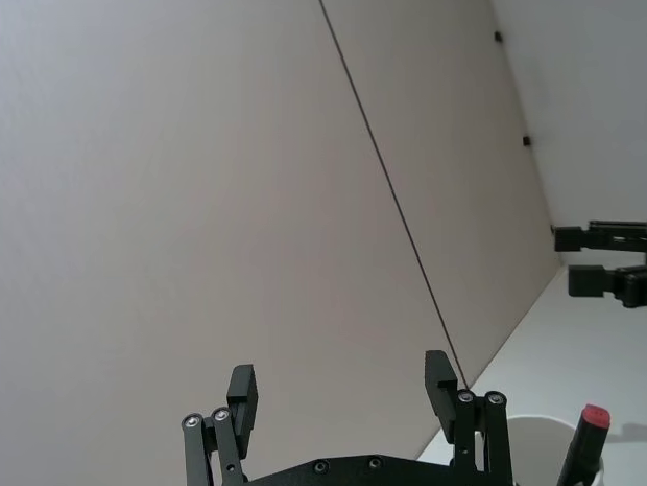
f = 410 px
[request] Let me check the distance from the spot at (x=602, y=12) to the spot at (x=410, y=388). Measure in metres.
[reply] 0.64 meters.
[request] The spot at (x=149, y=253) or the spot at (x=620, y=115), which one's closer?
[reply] The spot at (x=149, y=253).
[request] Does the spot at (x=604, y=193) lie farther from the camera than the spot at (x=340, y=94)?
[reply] Yes.
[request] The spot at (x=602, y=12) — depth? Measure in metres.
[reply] 0.62 meters.
